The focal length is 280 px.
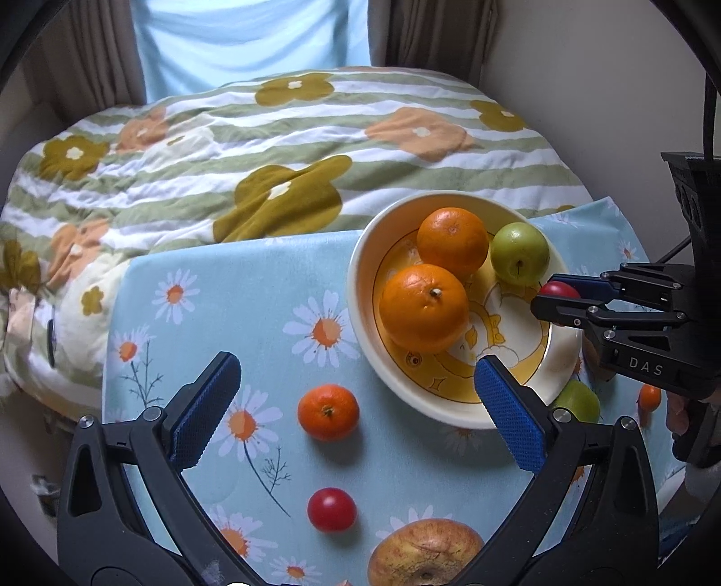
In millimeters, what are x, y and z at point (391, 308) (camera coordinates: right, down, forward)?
(20, 20, 170)

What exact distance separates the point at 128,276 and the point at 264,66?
1273 millimetres

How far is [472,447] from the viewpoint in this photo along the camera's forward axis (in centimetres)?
16.3

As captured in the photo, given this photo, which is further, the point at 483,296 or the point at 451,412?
the point at 483,296

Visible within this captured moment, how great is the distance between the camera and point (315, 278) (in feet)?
0.75

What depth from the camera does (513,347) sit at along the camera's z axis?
0.20m

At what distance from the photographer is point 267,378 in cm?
18.6

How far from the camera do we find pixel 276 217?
0.47 meters

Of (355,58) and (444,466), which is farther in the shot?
(355,58)

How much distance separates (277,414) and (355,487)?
0.249 feet

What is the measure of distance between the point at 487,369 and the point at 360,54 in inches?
59.14

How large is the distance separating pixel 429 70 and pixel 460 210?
1.19 m

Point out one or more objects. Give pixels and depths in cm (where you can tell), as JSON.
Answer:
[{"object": "yellowish apple", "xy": [424, 552]}, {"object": "small mandarin", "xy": [328, 411], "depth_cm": 15.1}, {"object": "striped flower duvet", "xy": [271, 149], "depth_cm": 60.7}, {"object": "light blue daisy-print cloth", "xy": [271, 293], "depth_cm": 22.0}]

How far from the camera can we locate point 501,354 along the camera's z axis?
0.634ft

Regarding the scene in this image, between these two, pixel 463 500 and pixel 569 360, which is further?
pixel 569 360

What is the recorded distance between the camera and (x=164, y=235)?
480 mm

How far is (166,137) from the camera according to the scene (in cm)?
64.9

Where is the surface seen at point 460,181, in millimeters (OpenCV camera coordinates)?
(230, -212, 575)
